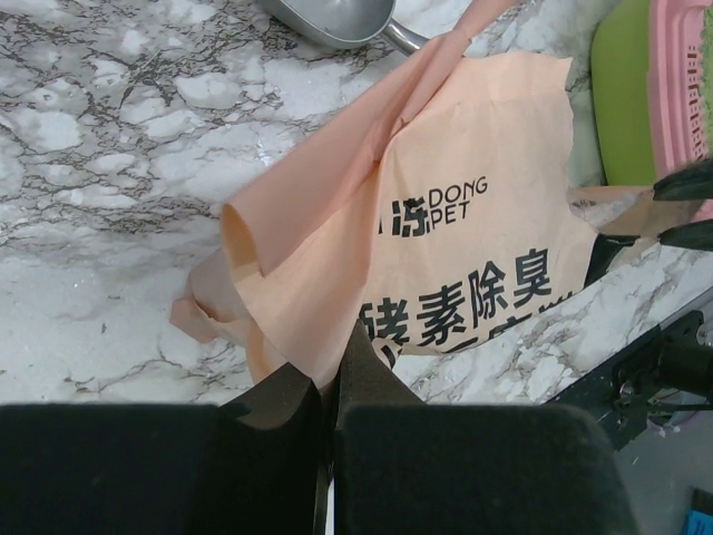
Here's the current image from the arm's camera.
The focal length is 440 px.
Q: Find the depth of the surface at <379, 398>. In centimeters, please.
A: 8.0 centimeters.
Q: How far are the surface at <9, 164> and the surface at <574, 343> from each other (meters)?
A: 0.518 meters.
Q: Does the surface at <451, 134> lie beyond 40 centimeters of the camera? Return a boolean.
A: False
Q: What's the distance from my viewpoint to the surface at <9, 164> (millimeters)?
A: 235 millimeters.
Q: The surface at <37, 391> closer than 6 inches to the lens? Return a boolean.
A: False
